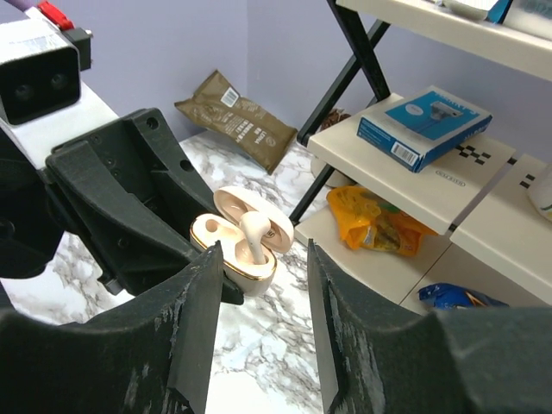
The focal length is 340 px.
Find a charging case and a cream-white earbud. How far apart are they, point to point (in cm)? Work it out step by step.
Charging case: at (254, 278), depth ≈ 17.3 cm
Cream-white earbud: at (255, 224), depth ≈ 17.1 cm
Offset across the image ≈ 2.7 cm
Depth offset = 17.3 - 17.1 = 0.2 cm
Straight-line distance = √(offset across the image² + depth offset²) = √(2.7² + 0.2²) = 2.7 cm
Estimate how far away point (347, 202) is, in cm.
62.8
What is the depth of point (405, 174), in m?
0.465
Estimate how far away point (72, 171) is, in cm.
17.3
